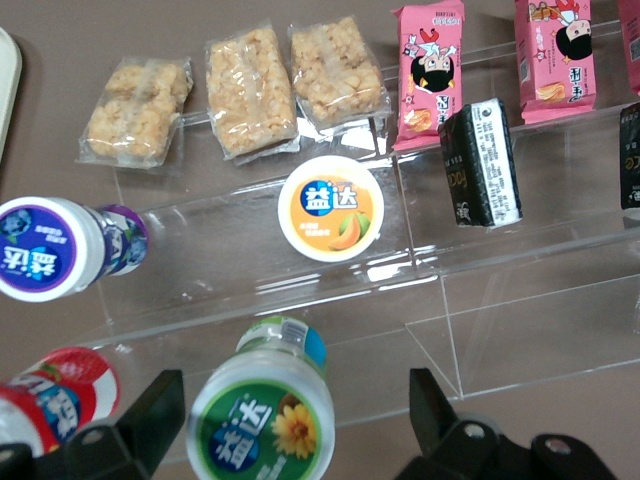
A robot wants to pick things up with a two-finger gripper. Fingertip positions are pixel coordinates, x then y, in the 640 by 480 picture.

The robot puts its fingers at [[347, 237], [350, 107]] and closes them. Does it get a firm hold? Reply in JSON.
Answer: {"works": false, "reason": "finger_hits_object"}

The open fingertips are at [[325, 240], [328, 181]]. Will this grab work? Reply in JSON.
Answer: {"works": false, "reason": "too_narrow"}

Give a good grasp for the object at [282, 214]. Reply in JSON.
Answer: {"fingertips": [[275, 175], [384, 244]]}

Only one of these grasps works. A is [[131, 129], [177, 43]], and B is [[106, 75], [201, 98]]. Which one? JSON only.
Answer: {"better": "B", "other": "finger_hits_object"}

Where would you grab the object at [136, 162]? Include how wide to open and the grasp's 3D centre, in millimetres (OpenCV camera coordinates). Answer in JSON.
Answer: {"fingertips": [[102, 81], [191, 131]], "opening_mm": 90, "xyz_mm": [-156, -118, 336]}

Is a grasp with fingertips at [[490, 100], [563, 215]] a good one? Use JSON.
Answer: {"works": false, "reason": "slips"}

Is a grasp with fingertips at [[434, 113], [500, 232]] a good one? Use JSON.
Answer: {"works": true}

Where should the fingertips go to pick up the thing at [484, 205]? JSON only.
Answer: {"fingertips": [[423, 172], [521, 149]]}

